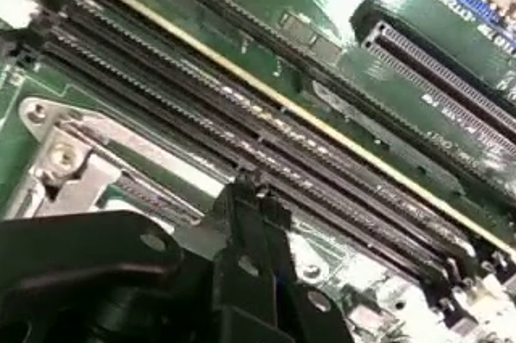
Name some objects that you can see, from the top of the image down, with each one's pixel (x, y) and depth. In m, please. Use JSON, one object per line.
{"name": "black PCIe slot", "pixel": [224, 107], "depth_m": 0.167}
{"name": "black PCIe slot", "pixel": [160, 113], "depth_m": 0.169}
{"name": "black RAM slot", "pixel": [295, 181], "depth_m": 0.182}

